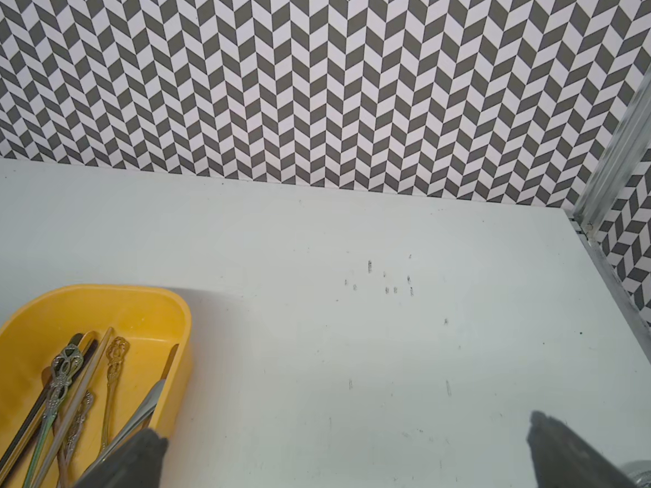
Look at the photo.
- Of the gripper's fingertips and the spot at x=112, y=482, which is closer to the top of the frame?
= the gripper's fingertips
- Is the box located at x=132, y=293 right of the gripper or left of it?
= left
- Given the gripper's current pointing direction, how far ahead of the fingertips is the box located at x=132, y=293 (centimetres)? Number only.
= 23.3
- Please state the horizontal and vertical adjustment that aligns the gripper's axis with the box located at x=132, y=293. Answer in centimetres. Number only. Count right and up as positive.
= -18.5, -13.3
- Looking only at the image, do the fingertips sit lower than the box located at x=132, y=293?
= yes
